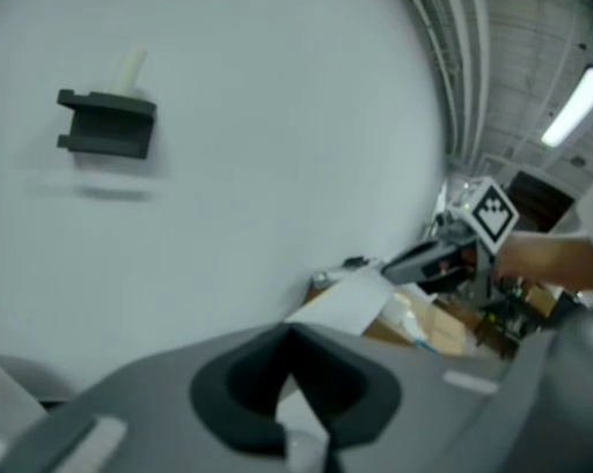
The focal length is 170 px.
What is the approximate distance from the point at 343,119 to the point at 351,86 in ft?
0.478

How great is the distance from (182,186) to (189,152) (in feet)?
0.262

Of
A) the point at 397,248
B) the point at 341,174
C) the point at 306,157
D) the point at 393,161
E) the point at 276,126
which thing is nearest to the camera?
the point at 276,126

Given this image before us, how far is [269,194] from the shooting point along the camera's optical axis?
0.512 m

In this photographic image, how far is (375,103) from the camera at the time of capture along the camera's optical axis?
2.195 feet

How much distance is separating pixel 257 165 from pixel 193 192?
0.596ft

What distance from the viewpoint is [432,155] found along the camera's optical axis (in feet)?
5.694

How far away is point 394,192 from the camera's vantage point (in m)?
1.224

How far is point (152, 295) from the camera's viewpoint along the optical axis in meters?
0.378

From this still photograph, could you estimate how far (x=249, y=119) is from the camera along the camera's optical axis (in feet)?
1.237

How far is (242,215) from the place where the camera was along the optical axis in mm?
483

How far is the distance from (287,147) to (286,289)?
1.944ft

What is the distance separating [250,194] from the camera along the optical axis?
47.3cm

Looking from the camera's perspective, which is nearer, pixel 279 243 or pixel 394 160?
pixel 279 243

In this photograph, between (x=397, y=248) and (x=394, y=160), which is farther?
(x=397, y=248)

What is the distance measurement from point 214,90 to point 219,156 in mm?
153

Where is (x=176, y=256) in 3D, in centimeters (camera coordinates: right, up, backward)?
(-30.9, -5.1, -39.3)

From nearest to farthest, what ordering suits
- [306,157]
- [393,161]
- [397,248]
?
[306,157] < [393,161] < [397,248]

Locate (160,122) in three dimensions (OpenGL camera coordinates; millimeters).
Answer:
(-271, 233, -256)

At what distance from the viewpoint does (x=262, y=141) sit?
42.6 cm

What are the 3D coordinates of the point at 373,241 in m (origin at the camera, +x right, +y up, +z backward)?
(0.604, -0.036, -1.312)

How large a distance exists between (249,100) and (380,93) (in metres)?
0.703
